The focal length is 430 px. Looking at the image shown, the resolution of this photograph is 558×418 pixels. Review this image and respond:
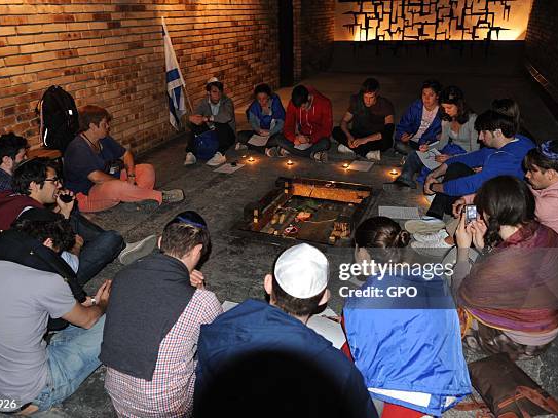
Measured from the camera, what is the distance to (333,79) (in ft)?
48.6

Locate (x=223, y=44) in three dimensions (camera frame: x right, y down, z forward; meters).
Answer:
(-1.26, -3.73, 9.69)

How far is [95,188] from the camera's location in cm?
517

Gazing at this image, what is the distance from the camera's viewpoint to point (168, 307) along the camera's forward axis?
6.78 ft

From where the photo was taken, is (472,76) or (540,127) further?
(472,76)

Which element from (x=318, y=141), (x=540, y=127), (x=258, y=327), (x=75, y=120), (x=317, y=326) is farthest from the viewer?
(x=540, y=127)

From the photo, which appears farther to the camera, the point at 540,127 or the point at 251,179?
the point at 540,127

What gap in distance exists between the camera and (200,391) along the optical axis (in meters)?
1.84

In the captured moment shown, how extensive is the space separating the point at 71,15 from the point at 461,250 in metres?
5.94

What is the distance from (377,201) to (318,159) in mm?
1778

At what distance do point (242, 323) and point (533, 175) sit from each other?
8.86 feet

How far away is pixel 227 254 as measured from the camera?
4447 mm

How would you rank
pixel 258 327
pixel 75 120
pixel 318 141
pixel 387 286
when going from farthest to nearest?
pixel 318 141 → pixel 75 120 → pixel 387 286 → pixel 258 327

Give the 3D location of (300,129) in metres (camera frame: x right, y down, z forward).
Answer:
(0.37, -1.35, 7.31)

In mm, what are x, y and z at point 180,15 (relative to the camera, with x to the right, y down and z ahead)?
(-1870, -3660, 8073)

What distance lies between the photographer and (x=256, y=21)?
11.1 metres

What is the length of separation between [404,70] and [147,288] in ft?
51.4

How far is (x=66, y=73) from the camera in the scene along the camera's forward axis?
6010 mm

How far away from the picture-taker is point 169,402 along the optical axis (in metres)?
2.21

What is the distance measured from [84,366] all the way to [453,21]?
51.8ft

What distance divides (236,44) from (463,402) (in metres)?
9.42

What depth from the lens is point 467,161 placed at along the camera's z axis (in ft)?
16.5

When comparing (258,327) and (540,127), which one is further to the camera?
(540,127)
